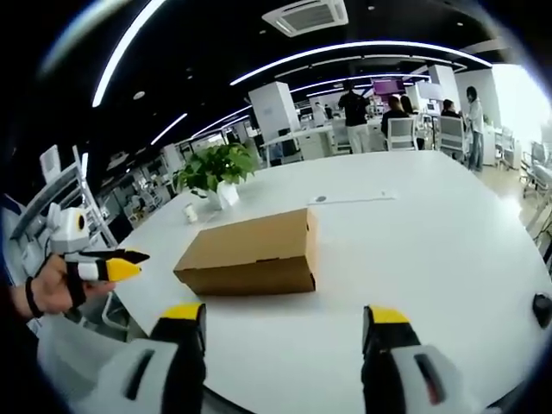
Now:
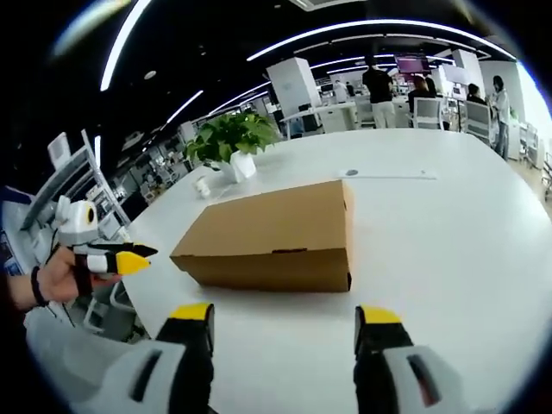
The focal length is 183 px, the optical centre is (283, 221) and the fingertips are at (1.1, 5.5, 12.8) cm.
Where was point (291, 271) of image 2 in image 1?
[268, 276]
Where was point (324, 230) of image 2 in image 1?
[292, 245]
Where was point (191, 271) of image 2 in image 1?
[190, 282]
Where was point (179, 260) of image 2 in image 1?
[181, 273]
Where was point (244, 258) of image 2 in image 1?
[234, 267]
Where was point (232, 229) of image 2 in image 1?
[224, 248]
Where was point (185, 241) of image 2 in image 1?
[185, 259]
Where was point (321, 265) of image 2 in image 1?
[289, 270]
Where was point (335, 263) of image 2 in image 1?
[300, 268]
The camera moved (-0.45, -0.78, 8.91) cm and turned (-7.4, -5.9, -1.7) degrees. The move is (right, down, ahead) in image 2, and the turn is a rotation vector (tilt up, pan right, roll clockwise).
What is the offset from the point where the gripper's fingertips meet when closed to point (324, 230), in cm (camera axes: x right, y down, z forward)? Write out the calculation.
In image 1: (292, 245)
Lens distortion: too large to triangulate
Depth ≈ 20.1 cm
Right of the camera = (x − centre x) × depth ÷ focal length = (324 − 283) × 20.1 ÷ 183 = 4.5 cm
Down from the camera = (y − centre y) × depth ÷ focal length = (230 − 221) × 20.1 ÷ 183 = 1.0 cm
Offset = (right, down, depth) − fingertips = (4.5, 1.0, 20.1) − (1.1, 5.5, 12.8) = (3.4, -4.5, 7.3) cm
Between the fingers? no
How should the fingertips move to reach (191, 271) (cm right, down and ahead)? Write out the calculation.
In image 1: (190, 282)
Lens distortion: too large to triangulate
Depth ≈ 29.2 cm
Right of the camera ≈ -16.6 cm
Down from the camera ≈ 9.0 cm
Offset = (right, down, depth) − fingertips = (-16.6, 9.0, 29.2) − (1.1, 5.5, 12.8) = (-17.7, 3.5, 16.4) cm
Between the fingers? no
